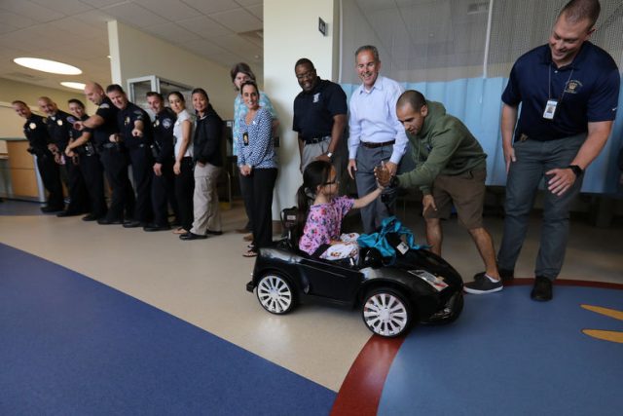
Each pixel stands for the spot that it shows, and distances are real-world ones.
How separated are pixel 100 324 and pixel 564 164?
2.41m

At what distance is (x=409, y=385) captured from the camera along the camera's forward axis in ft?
3.59

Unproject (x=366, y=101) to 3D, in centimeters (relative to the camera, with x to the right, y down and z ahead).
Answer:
(37, -72, 219)

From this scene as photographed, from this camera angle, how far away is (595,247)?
2781mm

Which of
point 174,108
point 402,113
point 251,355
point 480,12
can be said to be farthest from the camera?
point 174,108

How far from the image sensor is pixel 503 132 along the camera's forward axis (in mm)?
1890

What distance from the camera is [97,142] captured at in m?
3.50

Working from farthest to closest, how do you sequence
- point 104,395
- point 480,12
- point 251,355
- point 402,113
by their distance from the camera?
1. point 480,12
2. point 402,113
3. point 251,355
4. point 104,395

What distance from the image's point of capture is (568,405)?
1.00 metres

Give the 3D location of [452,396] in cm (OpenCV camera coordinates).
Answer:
(45, 60, 104)

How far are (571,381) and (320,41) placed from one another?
2774mm

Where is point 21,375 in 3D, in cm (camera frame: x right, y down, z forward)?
(-103, 59, 115)

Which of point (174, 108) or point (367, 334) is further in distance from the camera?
point (174, 108)

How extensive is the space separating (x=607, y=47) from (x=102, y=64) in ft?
27.6

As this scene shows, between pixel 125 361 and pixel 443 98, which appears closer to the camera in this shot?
pixel 125 361

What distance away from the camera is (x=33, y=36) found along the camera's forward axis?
17.7ft

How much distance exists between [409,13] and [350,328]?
2546mm

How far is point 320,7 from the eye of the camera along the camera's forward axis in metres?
2.77

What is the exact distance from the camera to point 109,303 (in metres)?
1.71

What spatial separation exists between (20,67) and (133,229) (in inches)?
291

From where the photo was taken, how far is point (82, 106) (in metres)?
3.83

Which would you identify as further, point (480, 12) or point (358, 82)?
point (358, 82)

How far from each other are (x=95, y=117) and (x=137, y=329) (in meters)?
2.78
